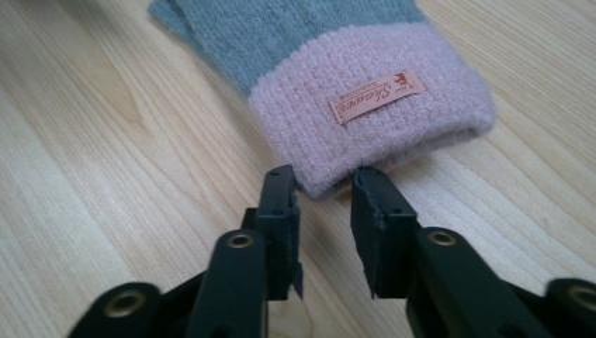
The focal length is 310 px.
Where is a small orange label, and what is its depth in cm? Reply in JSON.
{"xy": [377, 97], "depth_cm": 10.9}
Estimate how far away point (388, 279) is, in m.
0.074
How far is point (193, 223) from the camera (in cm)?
12.7
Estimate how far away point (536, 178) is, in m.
0.135
